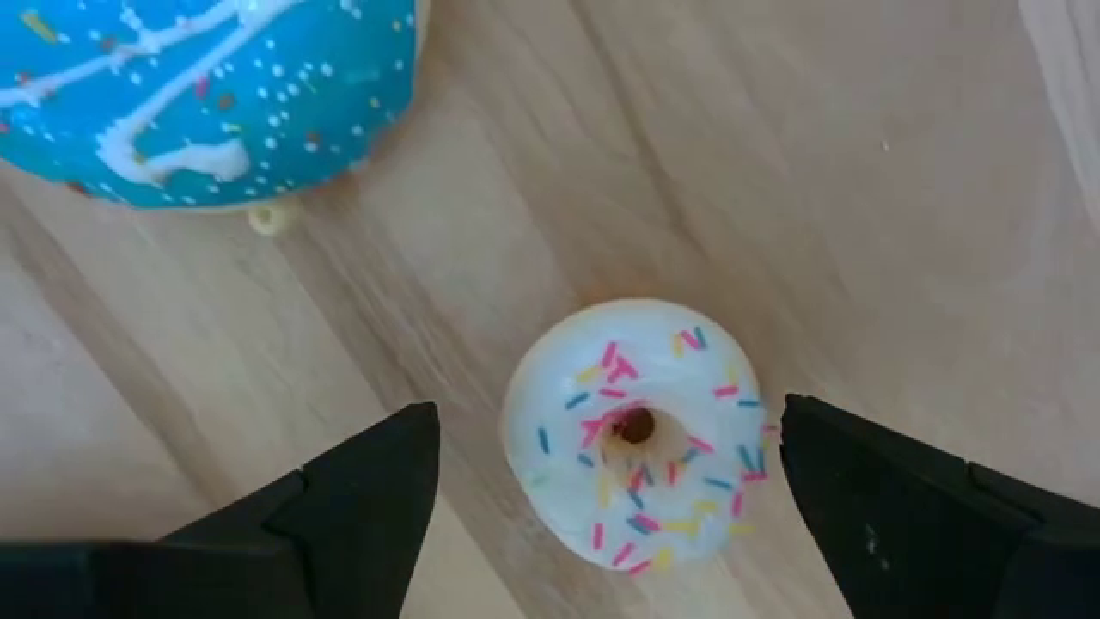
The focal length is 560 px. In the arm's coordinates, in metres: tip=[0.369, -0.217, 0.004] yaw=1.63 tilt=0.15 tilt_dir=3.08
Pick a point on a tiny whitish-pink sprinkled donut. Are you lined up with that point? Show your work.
Tiny whitish-pink sprinkled donut: at (635, 437)
Going straight down, the gripper lands at: (606, 412)
Error right in the picture ≈ 0.006 m
Error up in the picture ≈ -0.005 m
Picture right, in the arm's axes = (cos(yaw), sin(yaw)) = (cos(1.63), sin(1.63)) = (-0.059, 0.998)
Picture up, in the arm's axes = (-sin(yaw), cos(yaw)) = (-0.998, -0.059)
Move = error right * picture right + error up * picture up = 0.006 * (-0.059, 0.998) + (-0.005) * (-0.998, -0.059) = (0.005, 0.006) m
Target = tip + move = (0.369, -0.217) + (0.005, 0.006) = (0.374, -0.211) m
Length of the move = sqrt(0.005^2 + 0.006^2) = 0.008 m
Lined up (within 0.02 m)? 0.008 < 0.02, so yes
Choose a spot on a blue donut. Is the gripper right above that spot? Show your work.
Blue donut: at (205, 86)
Going straight down, the gripper lands at: (606, 412)
Error right in the picture ≈ -0.058 m
Error up in the picture ≈ 0.057 m
Picture right, in the arm's axes = (cos(yaw), sin(yaw)) = (cos(1.63), sin(1.63)) = (-0.059, 0.998)
Picture up, in the arm's axes = (-sin(yaw), cos(yaw)) = (-0.998, -0.059)
Move = error right * picture right + error up * picture up = -0.058 * (-0.059, 0.998) + 0.057 * (-0.998, -0.059) = (-0.053, -0.061) m
Target = tip + move = (0.369, -0.217) + (-0.053, -0.061) = (0.316, -0.278) m
Length of the move = sqrt((-0.053)^2 + (-0.061)^2) = 0.081 m
Lined up (within 0.02 m)? 0.081 >= 0.02, so no
